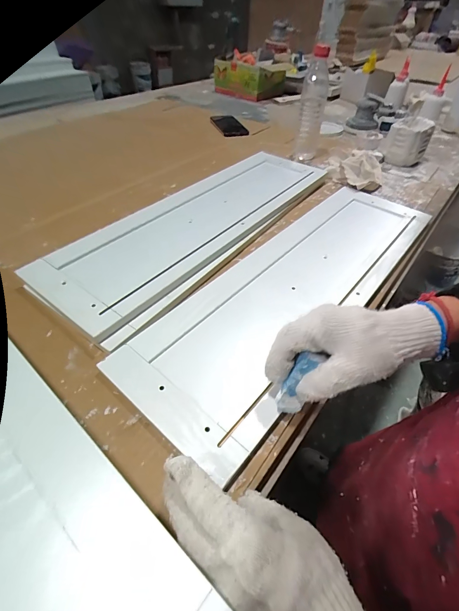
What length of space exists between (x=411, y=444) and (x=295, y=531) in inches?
6.21

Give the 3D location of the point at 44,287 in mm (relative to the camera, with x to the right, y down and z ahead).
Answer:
(-237, -23, 391)

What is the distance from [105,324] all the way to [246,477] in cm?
22.0

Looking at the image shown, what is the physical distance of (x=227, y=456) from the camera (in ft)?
0.876

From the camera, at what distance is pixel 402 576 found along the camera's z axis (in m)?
0.231

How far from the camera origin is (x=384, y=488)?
29.0cm

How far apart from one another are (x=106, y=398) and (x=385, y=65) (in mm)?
2793

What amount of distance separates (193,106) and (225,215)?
0.905 meters

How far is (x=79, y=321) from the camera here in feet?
1.171

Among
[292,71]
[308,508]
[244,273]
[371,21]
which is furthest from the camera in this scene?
[371,21]

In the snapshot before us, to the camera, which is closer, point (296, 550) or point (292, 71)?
point (296, 550)

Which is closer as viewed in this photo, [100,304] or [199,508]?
[199,508]

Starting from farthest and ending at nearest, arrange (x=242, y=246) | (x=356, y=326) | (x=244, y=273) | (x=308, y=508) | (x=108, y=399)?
(x=308, y=508) > (x=242, y=246) > (x=244, y=273) > (x=108, y=399) > (x=356, y=326)

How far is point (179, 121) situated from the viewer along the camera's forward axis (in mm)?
1100

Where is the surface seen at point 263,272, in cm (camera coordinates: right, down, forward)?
(5.1, -4.8, 44.7)

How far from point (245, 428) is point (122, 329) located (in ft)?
0.603

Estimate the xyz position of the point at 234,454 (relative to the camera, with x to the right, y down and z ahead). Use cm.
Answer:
(0.5, 13.1, 26.9)

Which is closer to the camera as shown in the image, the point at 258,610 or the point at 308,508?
the point at 258,610

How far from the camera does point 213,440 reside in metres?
0.276

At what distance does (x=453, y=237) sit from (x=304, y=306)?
1.403m

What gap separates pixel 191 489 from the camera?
0.684 feet

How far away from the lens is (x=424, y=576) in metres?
0.215

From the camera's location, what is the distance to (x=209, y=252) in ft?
1.480
